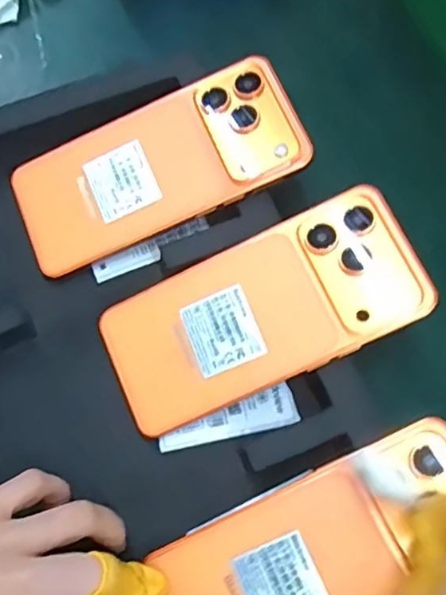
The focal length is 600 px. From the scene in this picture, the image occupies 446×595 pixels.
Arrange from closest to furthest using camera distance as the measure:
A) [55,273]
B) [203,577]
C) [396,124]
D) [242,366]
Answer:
1. [203,577]
2. [242,366]
3. [55,273]
4. [396,124]

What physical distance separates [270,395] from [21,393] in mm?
136

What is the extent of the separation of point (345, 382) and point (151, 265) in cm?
12.8

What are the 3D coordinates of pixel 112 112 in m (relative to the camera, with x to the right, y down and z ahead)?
(-0.066, -0.108, 0.362)

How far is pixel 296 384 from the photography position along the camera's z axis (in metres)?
0.332

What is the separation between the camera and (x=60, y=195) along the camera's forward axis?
348 mm

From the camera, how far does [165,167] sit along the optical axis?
0.343 m

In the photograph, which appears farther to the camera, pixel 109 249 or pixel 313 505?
pixel 109 249

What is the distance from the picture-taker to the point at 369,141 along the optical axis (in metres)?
0.445

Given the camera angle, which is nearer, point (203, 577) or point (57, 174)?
point (203, 577)

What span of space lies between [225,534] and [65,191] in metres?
0.209

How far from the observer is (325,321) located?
305mm

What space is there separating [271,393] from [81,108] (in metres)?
0.200

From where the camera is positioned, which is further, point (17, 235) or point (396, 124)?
point (396, 124)

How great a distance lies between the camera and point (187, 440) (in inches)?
12.44

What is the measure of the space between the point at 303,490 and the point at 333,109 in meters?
0.279

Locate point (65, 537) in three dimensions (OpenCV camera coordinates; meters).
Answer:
(-0.068, 0.104, 0.251)

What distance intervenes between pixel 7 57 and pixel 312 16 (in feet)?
0.688

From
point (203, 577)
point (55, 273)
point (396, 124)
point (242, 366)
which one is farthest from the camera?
point (396, 124)

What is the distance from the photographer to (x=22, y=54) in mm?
404

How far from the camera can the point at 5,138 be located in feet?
1.171

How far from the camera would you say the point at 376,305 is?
302 millimetres

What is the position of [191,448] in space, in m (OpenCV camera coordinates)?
(-0.017, 0.081, 0.315)
